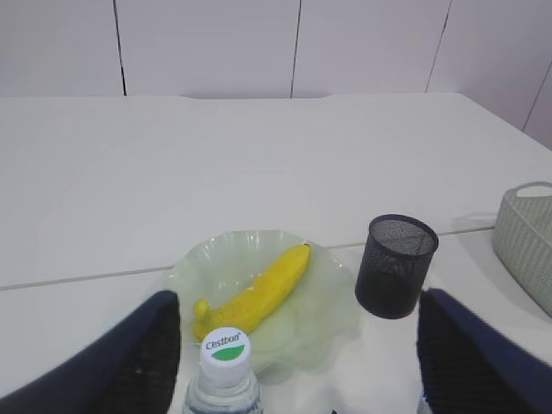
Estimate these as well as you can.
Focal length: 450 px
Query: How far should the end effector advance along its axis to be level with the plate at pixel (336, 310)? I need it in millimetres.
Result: Approx. 343 mm.
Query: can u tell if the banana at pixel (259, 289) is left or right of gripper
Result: Left for the banana at pixel (259, 289).
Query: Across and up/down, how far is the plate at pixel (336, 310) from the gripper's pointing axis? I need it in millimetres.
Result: To line the gripper up with the plate at pixel (336, 310) in its own frame, it should move 48 mm to the right and 233 mm down.
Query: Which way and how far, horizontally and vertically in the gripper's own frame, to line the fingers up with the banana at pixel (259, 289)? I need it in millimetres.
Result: Shift 42 mm to the left and 208 mm down.
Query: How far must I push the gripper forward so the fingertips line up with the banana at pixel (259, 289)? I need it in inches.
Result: Approximately 13.7 in.
